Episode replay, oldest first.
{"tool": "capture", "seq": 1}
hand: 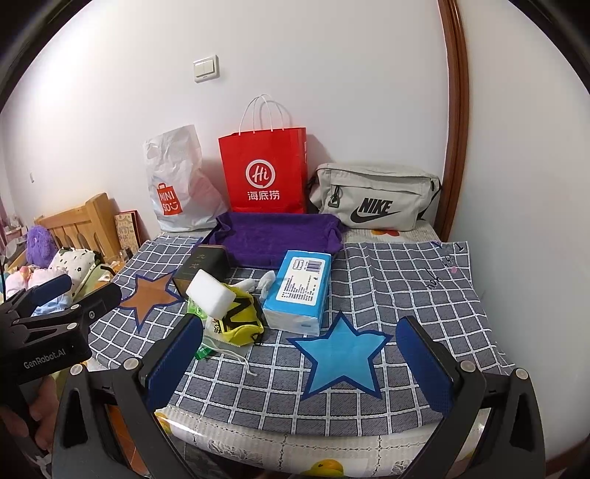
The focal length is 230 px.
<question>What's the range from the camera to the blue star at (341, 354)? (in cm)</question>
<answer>32.0 centimeters</answer>
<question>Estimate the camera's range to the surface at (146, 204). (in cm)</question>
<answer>81.8 centimeters</answer>
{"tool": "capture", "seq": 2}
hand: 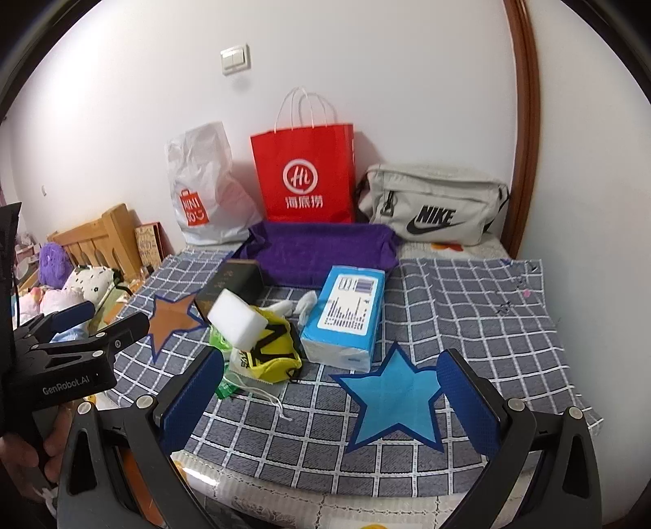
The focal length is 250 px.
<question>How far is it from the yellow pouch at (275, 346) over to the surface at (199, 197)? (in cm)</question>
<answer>42.6 centimeters</answer>
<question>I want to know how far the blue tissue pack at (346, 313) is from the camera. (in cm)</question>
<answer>33.2 centimeters</answer>
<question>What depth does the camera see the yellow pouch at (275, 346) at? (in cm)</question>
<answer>32.1 centimeters</answer>
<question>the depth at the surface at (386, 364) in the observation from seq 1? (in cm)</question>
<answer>29.3 centimeters</answer>
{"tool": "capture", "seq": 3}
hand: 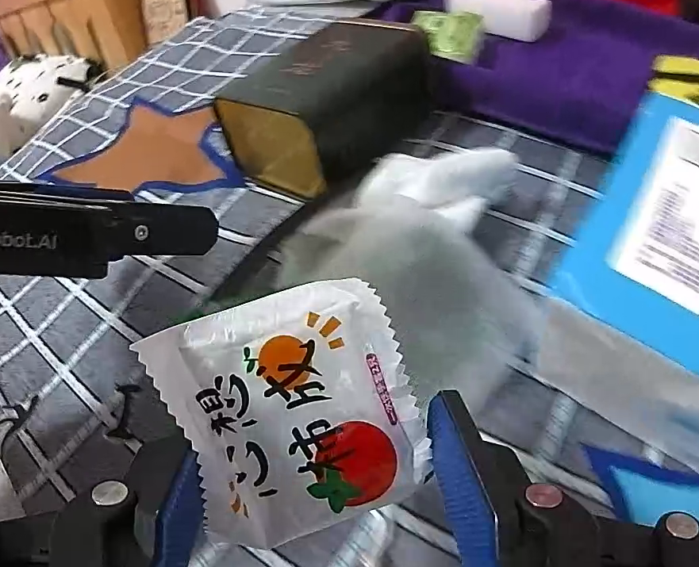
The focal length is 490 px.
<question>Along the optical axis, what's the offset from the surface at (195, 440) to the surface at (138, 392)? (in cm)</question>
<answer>10.4 centimeters</answer>
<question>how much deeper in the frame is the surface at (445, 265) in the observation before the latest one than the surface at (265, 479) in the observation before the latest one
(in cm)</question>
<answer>29.3 centimeters</answer>
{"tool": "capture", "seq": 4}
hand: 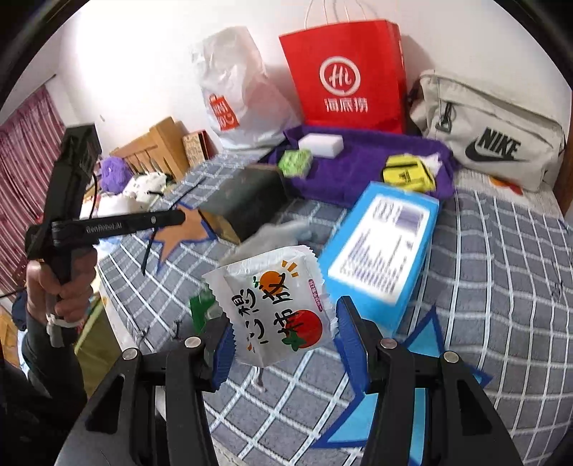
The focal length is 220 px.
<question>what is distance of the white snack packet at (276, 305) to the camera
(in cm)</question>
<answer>10.6 centimeters</answer>
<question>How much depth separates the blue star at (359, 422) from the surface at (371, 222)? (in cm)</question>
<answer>6.9 centimeters</answer>
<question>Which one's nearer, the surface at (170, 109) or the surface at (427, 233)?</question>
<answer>the surface at (427, 233)</answer>
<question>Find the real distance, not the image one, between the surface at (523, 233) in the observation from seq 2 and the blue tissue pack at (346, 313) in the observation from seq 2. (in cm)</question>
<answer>64.1 centimeters</answer>
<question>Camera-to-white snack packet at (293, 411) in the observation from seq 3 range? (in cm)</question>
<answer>10.7 centimeters</answer>
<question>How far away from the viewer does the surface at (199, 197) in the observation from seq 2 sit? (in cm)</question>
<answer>52.6 centimeters</answer>
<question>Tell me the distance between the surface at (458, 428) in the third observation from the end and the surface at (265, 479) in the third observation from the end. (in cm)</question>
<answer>22.9 centimeters</answer>
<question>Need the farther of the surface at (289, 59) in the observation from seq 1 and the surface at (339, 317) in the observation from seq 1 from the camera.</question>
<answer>the surface at (289, 59) in the observation from seq 1</answer>
